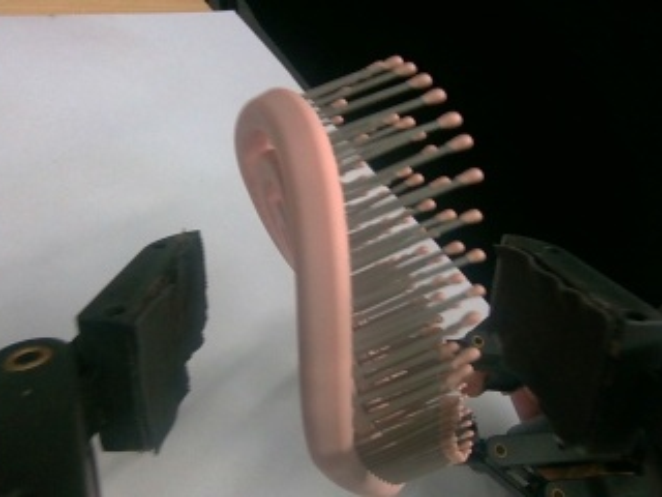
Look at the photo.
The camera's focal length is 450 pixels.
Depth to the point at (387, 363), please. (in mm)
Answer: 98 mm
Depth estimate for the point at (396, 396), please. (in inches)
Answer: 3.9 in
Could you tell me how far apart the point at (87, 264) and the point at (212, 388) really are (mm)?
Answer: 102 mm
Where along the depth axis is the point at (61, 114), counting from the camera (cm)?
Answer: 29.3 cm
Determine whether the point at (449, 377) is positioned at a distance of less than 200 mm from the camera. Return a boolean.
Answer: true
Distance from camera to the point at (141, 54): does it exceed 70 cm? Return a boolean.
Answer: false
